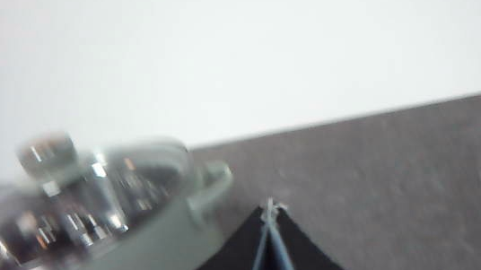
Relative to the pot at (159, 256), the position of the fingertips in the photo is higher.
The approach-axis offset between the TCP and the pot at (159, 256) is 5.9 in.
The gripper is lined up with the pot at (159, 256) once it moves 3.5 in to the left and 5.2 in down.
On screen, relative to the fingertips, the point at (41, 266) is lower.
